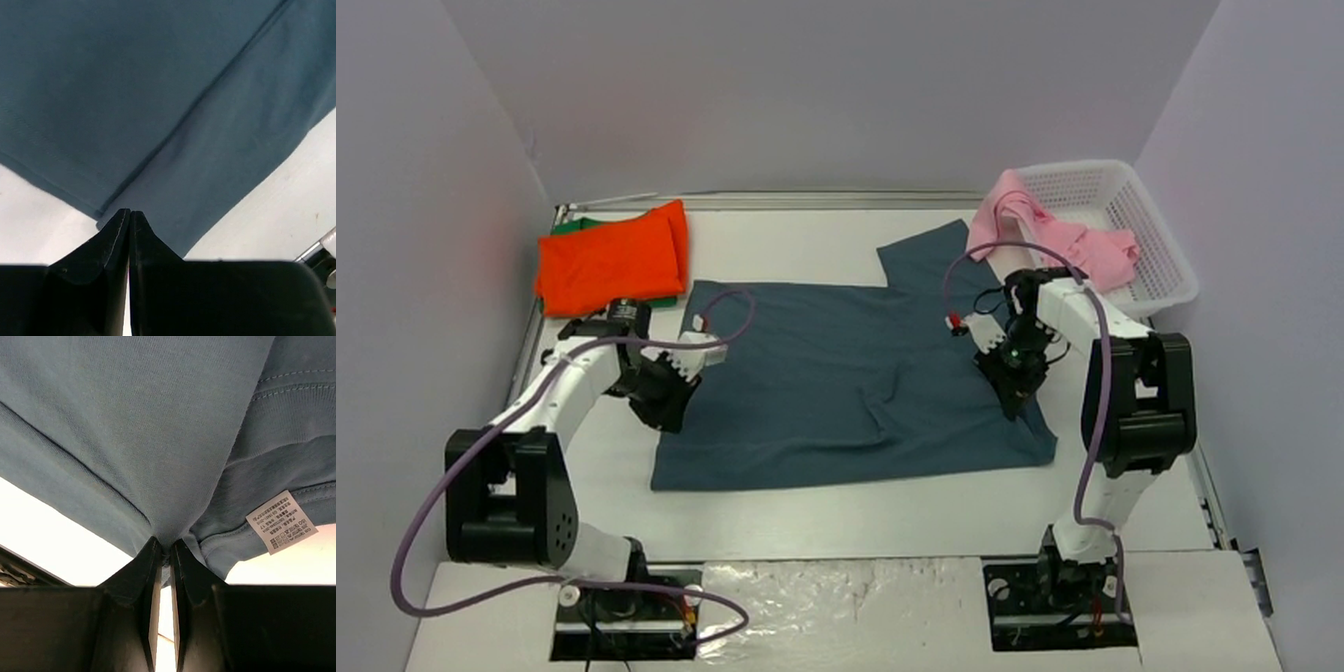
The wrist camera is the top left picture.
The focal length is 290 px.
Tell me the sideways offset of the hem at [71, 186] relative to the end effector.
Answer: Left by 1.6 in
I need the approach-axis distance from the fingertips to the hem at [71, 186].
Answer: Roughly 1.5 in
